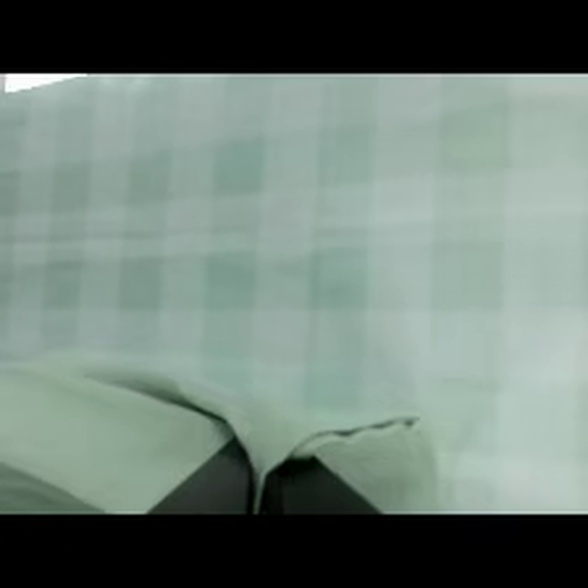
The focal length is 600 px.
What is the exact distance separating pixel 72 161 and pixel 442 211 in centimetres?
30.5

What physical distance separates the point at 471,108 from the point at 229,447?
10.98 inches

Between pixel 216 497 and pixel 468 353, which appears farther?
pixel 468 353

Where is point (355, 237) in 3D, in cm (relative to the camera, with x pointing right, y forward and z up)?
(6.4, 38.7, 5.7)

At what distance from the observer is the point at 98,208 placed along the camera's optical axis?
486 mm

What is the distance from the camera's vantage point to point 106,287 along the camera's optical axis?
473 millimetres

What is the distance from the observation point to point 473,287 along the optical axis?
35.0 cm

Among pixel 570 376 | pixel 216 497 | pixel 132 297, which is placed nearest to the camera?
pixel 216 497

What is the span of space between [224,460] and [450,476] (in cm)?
22.4

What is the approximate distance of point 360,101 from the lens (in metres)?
0.388

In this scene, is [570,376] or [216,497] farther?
[570,376]

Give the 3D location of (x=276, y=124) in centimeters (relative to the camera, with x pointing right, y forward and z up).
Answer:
(1.5, 41.5, 13.9)

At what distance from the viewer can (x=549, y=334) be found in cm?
32.9

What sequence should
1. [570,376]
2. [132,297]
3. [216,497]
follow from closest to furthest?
[216,497] → [570,376] → [132,297]

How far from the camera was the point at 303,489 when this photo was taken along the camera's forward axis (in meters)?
0.144

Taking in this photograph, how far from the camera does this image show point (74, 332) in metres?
0.483

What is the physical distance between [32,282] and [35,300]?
16 millimetres

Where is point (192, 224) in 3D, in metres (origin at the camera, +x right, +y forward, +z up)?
(-0.046, 0.443, 0.075)

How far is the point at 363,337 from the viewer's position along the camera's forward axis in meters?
0.378

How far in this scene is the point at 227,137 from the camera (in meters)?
0.432

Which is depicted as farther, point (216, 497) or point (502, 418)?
point (502, 418)

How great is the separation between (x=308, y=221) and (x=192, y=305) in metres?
0.103

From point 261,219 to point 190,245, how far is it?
60 mm
